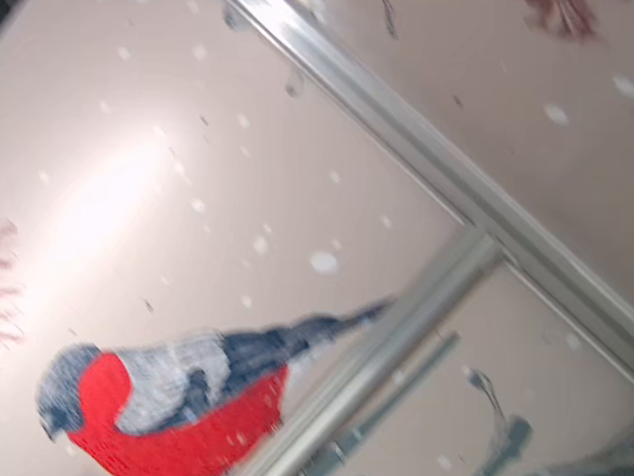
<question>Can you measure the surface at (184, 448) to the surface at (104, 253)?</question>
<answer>0.228 metres</answer>
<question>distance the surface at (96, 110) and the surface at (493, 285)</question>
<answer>0.463 metres</answer>
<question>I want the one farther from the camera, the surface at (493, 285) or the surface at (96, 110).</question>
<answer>The surface at (493, 285)</answer>
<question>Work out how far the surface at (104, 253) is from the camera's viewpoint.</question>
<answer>0.634 metres</answer>
